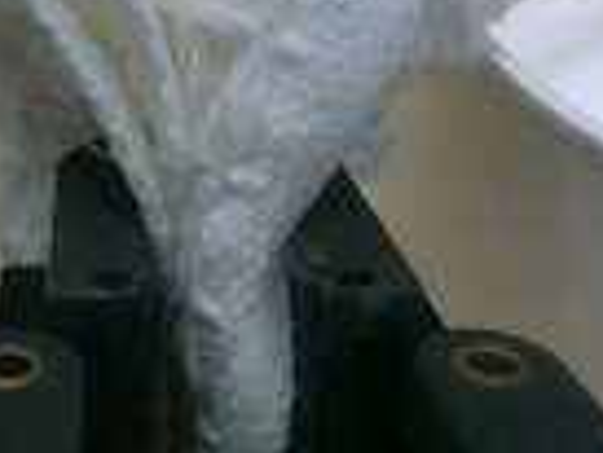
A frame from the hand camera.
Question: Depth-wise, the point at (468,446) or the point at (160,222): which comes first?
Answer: the point at (468,446)

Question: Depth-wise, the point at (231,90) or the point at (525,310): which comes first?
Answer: the point at (231,90)

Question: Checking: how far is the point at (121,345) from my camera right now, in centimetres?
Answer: 7.8 cm

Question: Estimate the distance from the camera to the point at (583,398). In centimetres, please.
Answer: 7.3 cm

